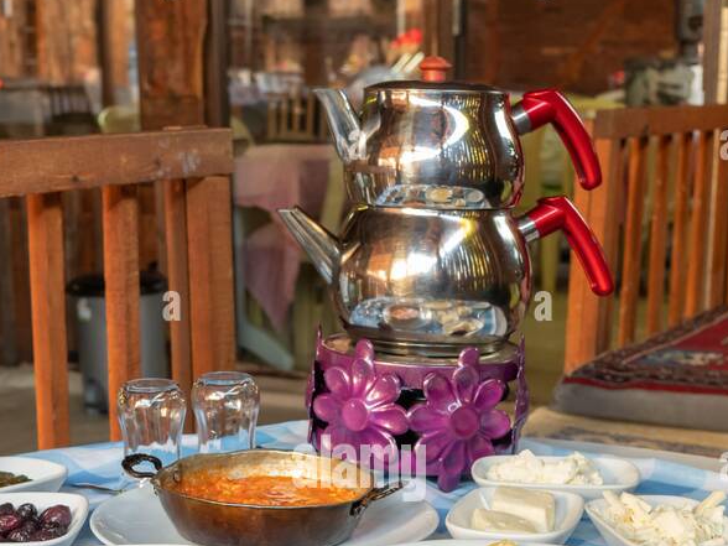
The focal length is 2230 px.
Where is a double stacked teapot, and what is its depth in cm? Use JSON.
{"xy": [443, 213], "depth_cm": 170.8}
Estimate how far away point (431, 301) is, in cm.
171.7
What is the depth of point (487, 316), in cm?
173.2
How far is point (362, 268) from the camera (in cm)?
173.2
